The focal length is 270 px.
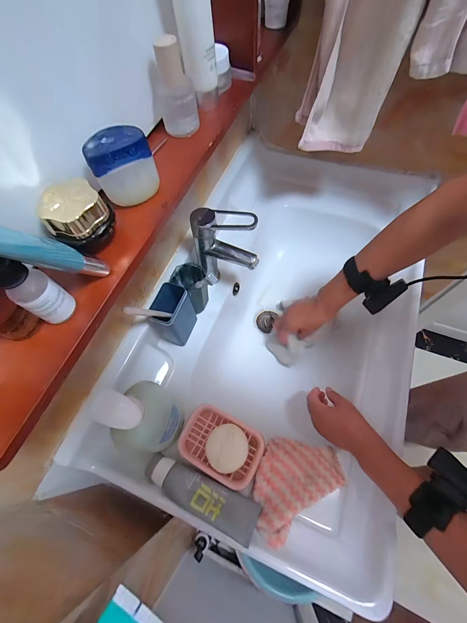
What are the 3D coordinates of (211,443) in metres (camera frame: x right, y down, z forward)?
(-0.033, 0.198, 0.403)

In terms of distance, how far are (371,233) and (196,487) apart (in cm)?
63.6

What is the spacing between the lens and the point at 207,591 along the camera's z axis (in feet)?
2.28

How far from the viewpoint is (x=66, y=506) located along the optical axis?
386mm

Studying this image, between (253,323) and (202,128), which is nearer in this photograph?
(202,128)

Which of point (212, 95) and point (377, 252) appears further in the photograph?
point (377, 252)

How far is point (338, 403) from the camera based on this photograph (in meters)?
0.43

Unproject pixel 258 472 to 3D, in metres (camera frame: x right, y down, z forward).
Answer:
(0.037, 0.239, 0.399)

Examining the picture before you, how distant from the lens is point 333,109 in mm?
456

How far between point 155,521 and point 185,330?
0.32 m

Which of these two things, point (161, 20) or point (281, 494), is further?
point (281, 494)

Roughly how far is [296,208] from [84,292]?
0.57 metres

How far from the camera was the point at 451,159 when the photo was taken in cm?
60.3

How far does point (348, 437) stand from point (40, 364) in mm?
403

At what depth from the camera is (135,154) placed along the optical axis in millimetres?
243

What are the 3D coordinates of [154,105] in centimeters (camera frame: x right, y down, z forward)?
(-9.5, -24.8, 32.3)

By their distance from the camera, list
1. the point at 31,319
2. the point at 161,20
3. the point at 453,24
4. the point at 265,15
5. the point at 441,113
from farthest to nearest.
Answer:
the point at 441,113 > the point at 265,15 > the point at 453,24 > the point at 161,20 > the point at 31,319

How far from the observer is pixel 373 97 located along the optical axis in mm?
433

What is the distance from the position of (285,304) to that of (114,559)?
0.53m

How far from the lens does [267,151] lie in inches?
27.49

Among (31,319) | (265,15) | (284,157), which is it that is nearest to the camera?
(31,319)

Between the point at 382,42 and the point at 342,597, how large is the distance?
72.5 cm

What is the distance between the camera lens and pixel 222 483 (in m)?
0.39
